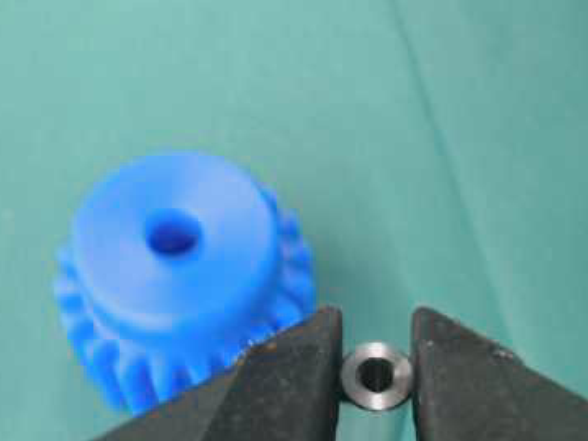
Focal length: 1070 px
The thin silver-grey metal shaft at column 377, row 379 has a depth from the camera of 14.5 cm.
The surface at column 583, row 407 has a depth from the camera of 10.8 cm.
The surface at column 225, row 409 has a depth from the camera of 11.0 cm.
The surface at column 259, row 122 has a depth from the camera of 33.7 cm.
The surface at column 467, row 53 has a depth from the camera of 35.0 cm.
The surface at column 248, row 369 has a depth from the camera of 12.3 cm.
